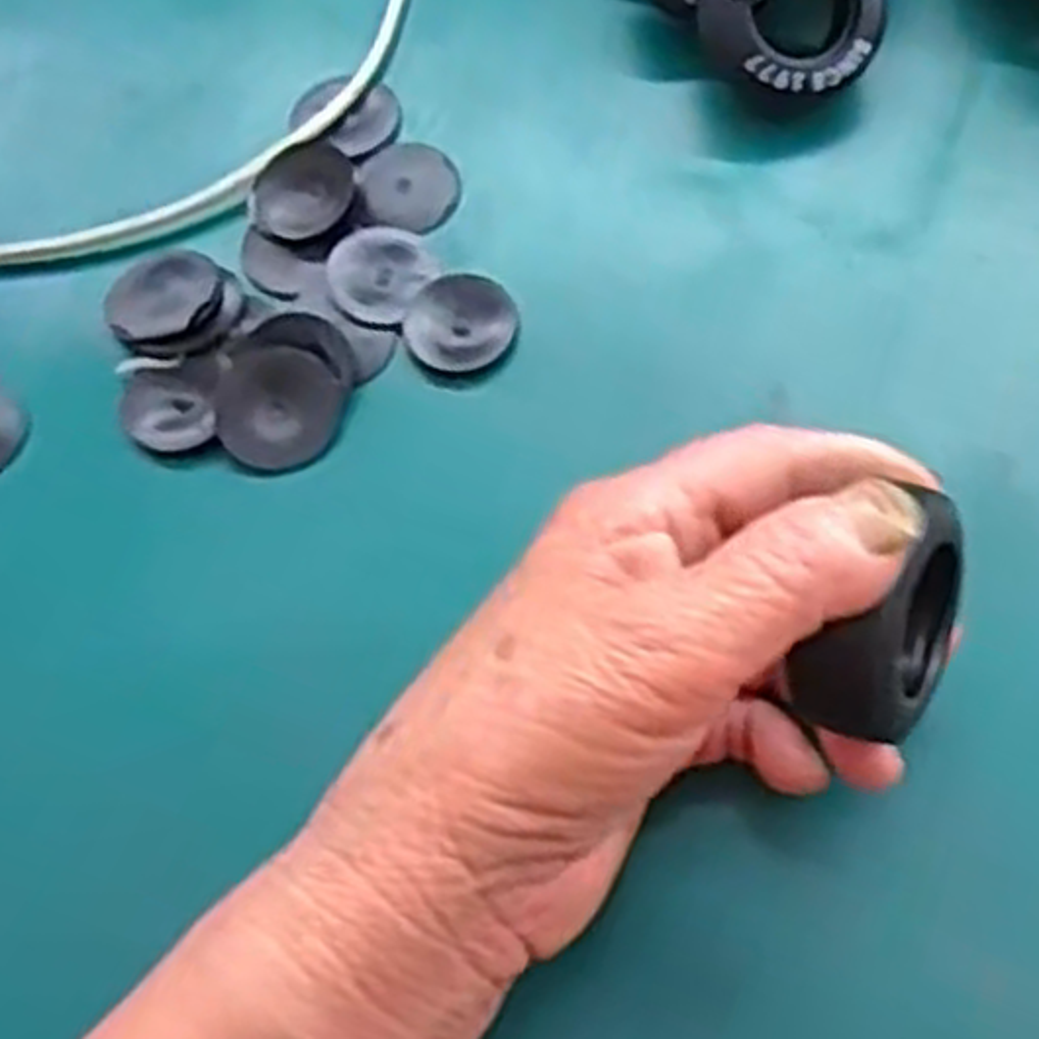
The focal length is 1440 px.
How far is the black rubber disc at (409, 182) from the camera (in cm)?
37.9
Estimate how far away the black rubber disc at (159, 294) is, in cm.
35.5
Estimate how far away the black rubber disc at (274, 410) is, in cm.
34.4
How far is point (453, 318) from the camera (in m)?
0.359
